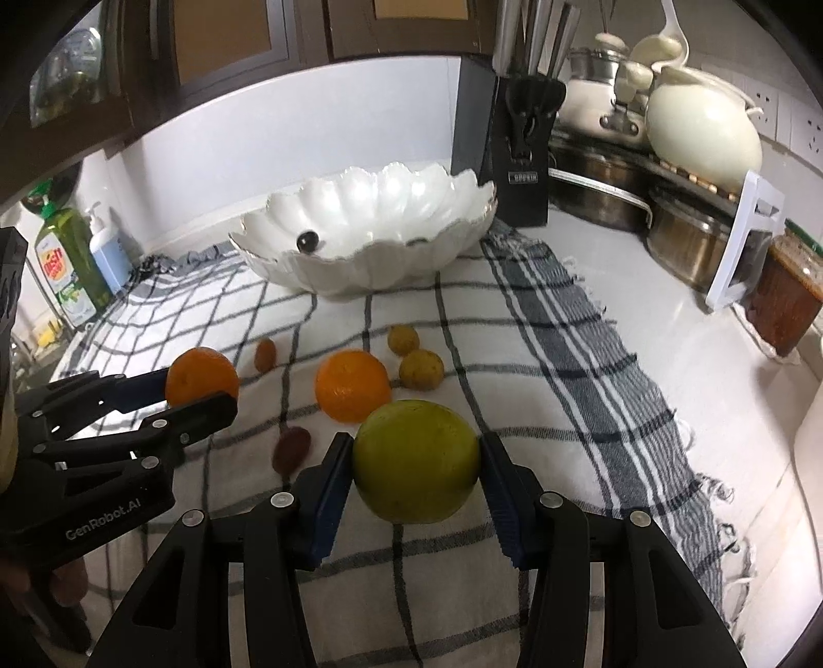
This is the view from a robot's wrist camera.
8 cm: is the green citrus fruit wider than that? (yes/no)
no
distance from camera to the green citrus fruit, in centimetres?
9.9 cm
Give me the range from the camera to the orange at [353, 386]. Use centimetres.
17.4 cm
